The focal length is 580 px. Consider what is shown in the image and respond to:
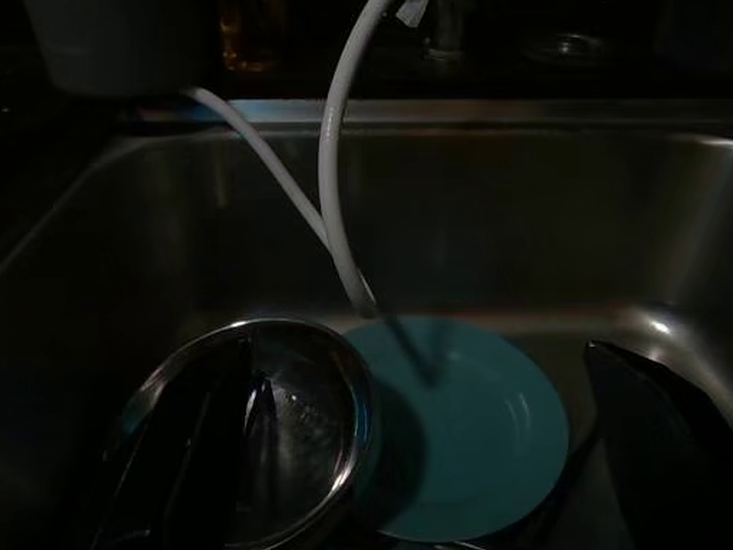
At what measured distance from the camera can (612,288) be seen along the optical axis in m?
0.526

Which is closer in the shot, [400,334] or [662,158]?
[662,158]

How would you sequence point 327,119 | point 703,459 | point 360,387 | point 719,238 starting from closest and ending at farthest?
point 703,459 < point 327,119 < point 360,387 < point 719,238

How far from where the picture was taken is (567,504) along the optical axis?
41.1cm

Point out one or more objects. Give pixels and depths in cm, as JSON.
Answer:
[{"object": "teal plate", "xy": [467, 428], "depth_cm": 47.5}]

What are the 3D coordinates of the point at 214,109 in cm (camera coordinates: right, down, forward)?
(-11.7, -12.7, 44.4)

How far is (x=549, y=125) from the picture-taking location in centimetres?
45.7

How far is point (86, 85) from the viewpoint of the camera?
406 mm

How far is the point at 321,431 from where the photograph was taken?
0.394 meters

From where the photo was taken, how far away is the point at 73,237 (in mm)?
366

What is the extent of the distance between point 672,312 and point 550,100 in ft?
0.709

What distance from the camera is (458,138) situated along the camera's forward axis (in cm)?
45.5

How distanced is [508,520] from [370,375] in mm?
134

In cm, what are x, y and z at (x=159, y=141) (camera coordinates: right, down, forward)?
(-15.7, -10.2, 43.8)

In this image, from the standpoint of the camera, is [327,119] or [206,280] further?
[206,280]

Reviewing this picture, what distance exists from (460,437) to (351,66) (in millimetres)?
300

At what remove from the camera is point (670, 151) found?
17.92 inches

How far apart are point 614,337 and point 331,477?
305mm
